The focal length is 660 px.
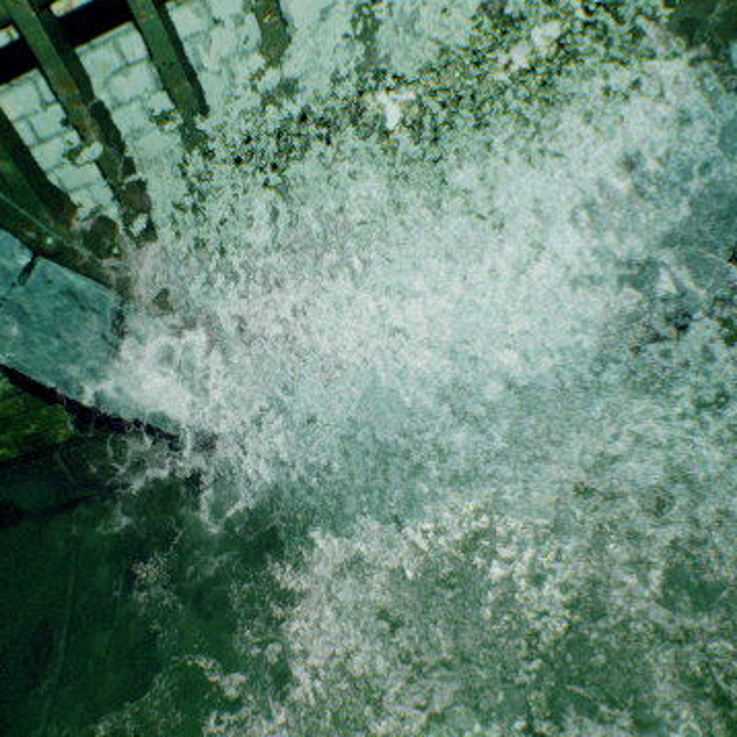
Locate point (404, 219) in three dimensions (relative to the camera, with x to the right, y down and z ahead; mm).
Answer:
(107, -515, 2385)

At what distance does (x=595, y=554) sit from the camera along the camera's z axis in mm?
2054

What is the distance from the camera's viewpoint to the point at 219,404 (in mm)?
2328

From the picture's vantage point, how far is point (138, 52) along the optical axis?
208cm

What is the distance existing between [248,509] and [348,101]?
1471mm

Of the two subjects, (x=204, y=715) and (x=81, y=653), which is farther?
(x=81, y=653)

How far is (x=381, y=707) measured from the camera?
1.83m

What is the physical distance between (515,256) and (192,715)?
1.80m

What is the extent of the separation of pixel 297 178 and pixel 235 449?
1.12 m

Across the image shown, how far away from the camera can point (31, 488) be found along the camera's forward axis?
2678mm

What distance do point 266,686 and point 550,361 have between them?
1.40 m

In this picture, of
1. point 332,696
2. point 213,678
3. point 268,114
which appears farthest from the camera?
point 268,114

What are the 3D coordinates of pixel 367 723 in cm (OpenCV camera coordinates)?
(-1, 99, 180)

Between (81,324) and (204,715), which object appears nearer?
(204,715)

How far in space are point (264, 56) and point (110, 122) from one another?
1.75 feet

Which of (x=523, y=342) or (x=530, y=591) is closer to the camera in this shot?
(x=530, y=591)

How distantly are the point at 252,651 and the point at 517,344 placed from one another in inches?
52.5

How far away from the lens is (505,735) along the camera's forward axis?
5.54 ft

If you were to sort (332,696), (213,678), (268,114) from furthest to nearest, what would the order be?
(268,114) → (213,678) → (332,696)

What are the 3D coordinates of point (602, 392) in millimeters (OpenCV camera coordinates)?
(761, 88, 2379)

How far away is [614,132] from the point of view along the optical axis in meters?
2.12

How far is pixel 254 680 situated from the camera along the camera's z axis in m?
1.99

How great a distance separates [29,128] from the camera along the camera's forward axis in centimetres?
214
